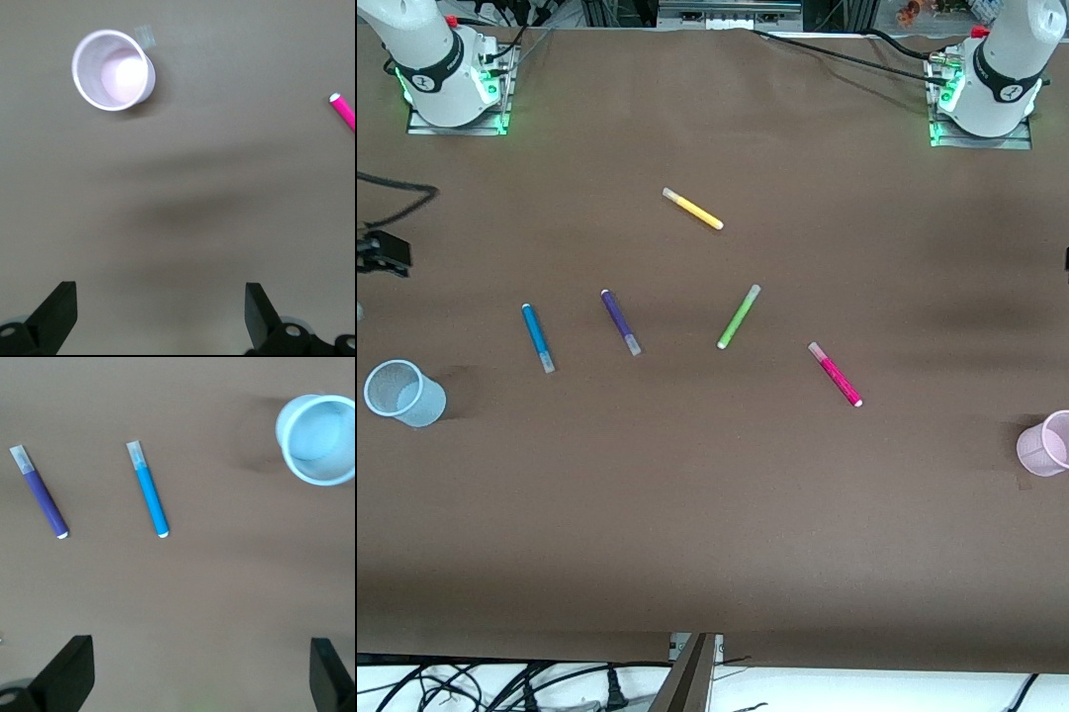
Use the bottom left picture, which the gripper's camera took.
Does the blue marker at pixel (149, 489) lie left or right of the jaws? The side of the gripper that the blue marker at pixel (149, 489) is on is the left.
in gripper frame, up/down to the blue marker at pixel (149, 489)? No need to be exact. To line the gripper up with the blue marker at pixel (149, 489) in its own frame, it must move 5 cm up.
